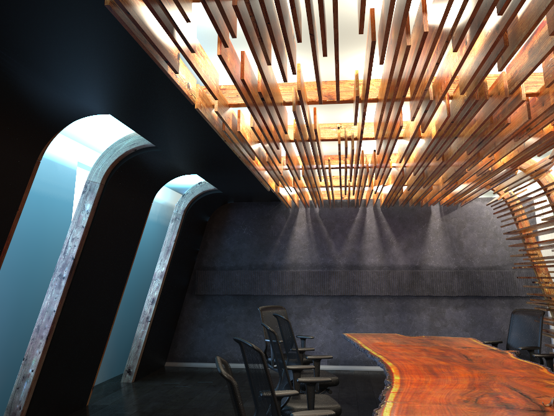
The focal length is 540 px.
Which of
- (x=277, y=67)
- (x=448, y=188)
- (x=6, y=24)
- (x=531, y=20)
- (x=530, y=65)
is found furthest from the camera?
(x=448, y=188)

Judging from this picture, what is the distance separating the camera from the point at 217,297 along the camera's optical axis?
10.9m

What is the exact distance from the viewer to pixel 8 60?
11.6 feet

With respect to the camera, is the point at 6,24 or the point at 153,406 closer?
the point at 6,24

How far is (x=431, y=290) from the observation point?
1040 centimetres

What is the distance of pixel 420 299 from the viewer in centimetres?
1043

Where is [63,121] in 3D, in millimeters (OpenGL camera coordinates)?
(-1880, 756, -4732)

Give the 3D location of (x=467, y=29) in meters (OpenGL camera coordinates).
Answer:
(1.02, 0.94, -2.80)

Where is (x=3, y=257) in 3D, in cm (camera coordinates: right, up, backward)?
(-237, -42, -484)

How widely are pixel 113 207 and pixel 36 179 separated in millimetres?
1237

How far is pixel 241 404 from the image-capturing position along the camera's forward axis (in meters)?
2.68

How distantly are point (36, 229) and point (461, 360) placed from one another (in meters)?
5.25

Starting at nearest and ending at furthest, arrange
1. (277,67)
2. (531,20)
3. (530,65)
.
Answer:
(531,20)
(530,65)
(277,67)

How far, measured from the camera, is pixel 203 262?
11.0 metres

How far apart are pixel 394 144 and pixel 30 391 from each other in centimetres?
455

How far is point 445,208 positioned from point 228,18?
8.64m

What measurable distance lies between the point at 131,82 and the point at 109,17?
1.06 meters

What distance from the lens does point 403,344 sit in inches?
284

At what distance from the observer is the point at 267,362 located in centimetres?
786

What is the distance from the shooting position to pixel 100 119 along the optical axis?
685 cm

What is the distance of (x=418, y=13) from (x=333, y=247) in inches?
314

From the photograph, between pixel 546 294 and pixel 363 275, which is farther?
pixel 363 275

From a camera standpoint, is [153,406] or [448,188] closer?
[153,406]
